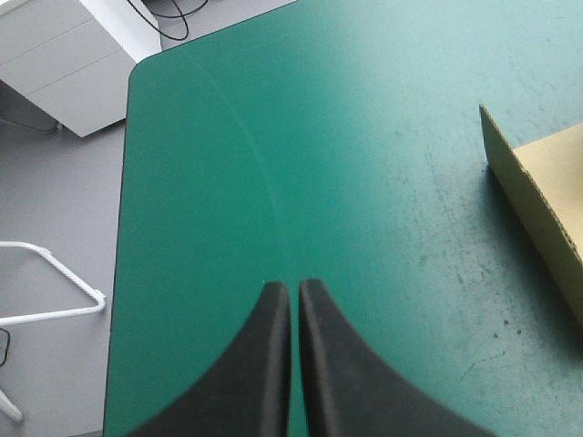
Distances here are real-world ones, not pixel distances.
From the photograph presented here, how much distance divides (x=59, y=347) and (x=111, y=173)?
2.086ft

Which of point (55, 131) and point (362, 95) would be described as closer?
point (362, 95)

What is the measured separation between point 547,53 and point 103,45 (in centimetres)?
137.1

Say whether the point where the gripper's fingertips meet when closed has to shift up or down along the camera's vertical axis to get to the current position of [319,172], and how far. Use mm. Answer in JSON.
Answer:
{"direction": "up", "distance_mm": 56}

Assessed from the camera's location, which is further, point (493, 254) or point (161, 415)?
point (493, 254)

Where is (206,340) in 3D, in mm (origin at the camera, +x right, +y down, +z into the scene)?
(-77, 136, 426)

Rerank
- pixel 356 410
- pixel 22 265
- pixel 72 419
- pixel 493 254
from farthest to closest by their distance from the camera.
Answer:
pixel 22 265, pixel 72 419, pixel 493 254, pixel 356 410

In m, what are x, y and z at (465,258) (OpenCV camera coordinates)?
(0.147, 0.052, 0.376)

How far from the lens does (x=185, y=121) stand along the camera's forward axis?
552 mm

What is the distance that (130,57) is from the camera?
152.3 centimetres

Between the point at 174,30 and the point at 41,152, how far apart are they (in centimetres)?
76.1

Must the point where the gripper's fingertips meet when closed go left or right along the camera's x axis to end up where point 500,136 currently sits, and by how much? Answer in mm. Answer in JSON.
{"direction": "right", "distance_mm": 151}

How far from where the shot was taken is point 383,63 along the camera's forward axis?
0.49 meters

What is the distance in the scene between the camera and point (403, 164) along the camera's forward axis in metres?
0.43

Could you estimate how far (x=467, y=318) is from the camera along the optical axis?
35.7cm

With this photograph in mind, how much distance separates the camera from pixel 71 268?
5.250 ft

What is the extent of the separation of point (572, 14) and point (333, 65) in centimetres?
23.4

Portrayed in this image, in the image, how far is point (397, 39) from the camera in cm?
49.3

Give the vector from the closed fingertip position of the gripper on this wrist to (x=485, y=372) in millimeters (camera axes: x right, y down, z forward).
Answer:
(145, 100, 218)

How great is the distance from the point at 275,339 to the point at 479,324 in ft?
1.03

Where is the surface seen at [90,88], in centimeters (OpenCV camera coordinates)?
(-69.7, -38.0, 160.3)

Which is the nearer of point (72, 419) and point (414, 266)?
point (414, 266)

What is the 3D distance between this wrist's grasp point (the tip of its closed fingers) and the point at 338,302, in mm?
287

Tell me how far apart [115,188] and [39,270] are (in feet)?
1.29

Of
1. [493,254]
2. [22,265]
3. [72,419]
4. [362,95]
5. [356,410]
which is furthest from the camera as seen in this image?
[22,265]

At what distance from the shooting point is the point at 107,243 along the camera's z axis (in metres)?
1.59

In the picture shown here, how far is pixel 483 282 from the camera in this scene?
0.36 metres
